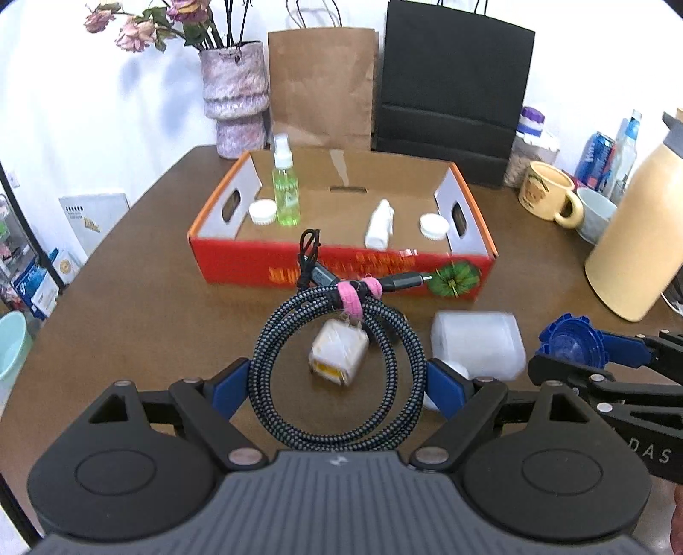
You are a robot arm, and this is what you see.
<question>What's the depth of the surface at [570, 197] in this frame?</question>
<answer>The camera is 43.5 cm from the surface at [570, 197].</answer>
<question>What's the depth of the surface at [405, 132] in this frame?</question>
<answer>The camera is 51.4 cm from the surface at [405, 132].</answer>
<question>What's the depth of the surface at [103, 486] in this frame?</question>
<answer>The camera is 3.9 cm from the surface at [103, 486].</answer>
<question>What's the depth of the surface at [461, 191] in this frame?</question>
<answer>The camera is 40.6 cm from the surface at [461, 191].</answer>
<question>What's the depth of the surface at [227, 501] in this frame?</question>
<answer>The camera is 4.4 cm from the surface at [227, 501].</answer>
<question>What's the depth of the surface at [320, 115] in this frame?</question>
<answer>The camera is 55.2 cm from the surface at [320, 115].</answer>
